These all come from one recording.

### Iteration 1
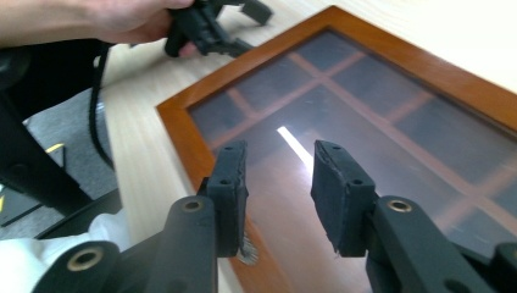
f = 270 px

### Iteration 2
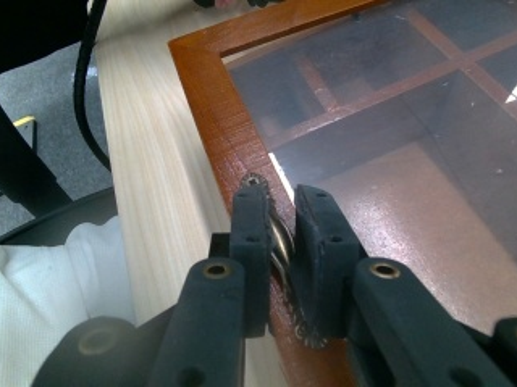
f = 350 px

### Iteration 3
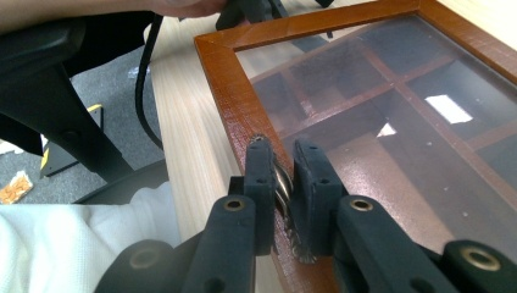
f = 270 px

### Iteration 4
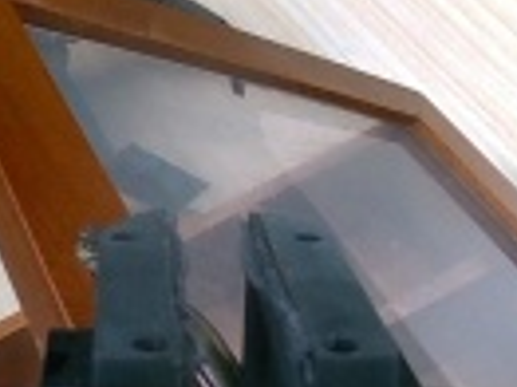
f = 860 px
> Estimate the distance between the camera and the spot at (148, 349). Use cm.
8.1
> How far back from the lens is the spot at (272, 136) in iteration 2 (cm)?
18.7
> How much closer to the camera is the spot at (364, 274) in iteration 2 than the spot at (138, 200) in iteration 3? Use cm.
28.9
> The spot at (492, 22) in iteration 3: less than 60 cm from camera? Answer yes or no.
Yes.
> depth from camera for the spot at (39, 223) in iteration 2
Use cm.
42.8
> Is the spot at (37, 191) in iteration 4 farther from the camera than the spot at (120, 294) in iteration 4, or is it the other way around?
spot at (37, 191) in iteration 4
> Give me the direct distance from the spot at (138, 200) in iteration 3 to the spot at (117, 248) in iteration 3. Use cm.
7.2
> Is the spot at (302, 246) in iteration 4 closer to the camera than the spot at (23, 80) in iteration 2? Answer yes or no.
Yes.
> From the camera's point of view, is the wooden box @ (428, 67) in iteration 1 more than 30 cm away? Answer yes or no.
No.
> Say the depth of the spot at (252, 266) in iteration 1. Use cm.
14.9
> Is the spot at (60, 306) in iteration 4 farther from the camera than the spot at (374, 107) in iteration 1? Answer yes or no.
No.
